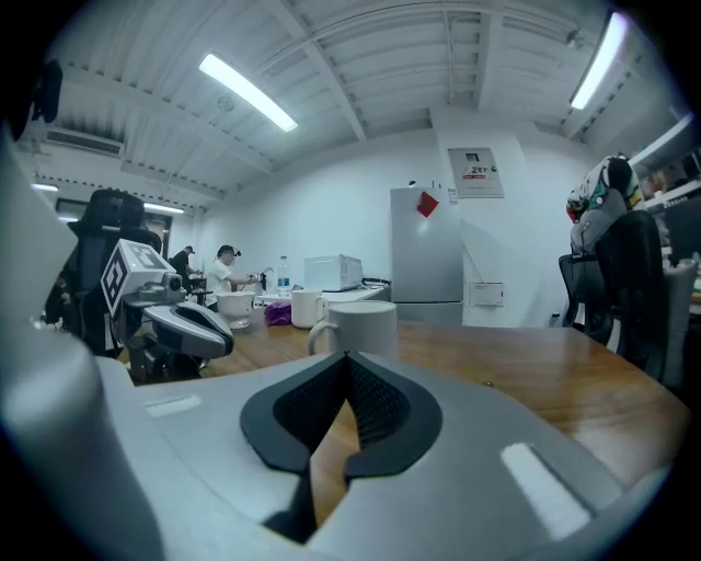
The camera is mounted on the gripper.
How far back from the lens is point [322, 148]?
approx. 7.0 ft
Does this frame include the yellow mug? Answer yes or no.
no
